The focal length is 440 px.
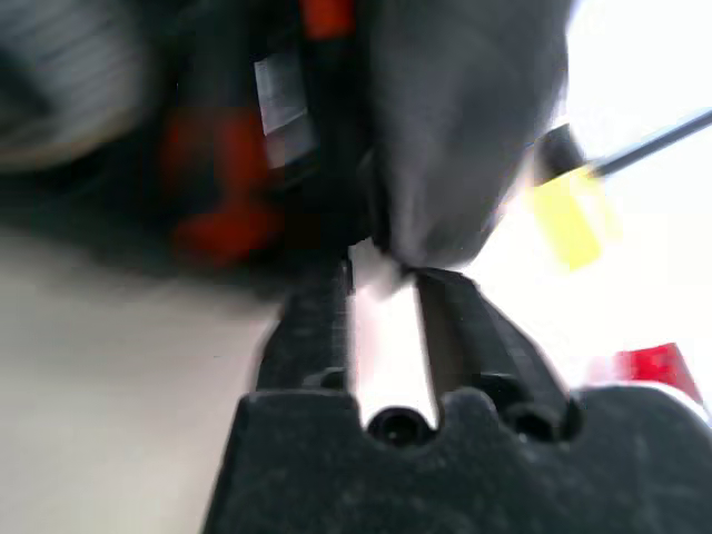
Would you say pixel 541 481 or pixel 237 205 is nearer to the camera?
pixel 541 481

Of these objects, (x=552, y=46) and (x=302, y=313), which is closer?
(x=302, y=313)

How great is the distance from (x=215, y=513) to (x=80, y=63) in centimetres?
9.3

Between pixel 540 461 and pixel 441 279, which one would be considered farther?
pixel 441 279

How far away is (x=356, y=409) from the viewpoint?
0.206 feet

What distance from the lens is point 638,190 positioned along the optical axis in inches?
31.94

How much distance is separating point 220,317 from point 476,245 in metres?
0.083

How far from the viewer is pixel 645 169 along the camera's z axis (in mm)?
811

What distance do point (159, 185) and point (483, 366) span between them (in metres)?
0.096

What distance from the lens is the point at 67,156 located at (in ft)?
0.333

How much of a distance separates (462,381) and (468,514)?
0.107 ft

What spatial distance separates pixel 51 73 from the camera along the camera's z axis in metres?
0.089

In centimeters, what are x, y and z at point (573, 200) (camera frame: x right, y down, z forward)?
(22.7, -6.5, 45.4)

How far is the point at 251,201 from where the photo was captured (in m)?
0.129

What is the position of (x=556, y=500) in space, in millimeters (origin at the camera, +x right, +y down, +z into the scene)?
(23, 26, 48)

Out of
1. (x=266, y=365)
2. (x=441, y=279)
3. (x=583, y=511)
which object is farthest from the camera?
(x=441, y=279)

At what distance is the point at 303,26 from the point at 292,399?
10.7 cm

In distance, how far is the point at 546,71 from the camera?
4.68 inches

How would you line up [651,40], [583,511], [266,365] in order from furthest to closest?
[651,40] > [266,365] > [583,511]

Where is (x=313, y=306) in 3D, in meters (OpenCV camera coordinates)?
(-0.008, 0.008, 0.087)

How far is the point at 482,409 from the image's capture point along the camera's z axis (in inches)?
2.43

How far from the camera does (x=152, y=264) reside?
0.394 feet

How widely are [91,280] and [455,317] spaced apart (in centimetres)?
8.6
